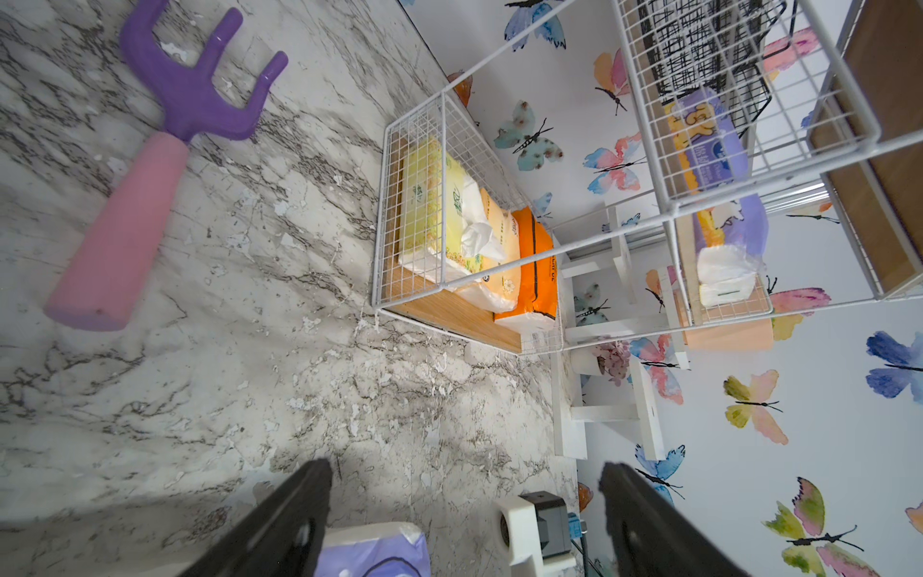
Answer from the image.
[request] How far forward must the end effector still travel before its fingertips draw level with the bright orange pack?
[reply] about 12.4in
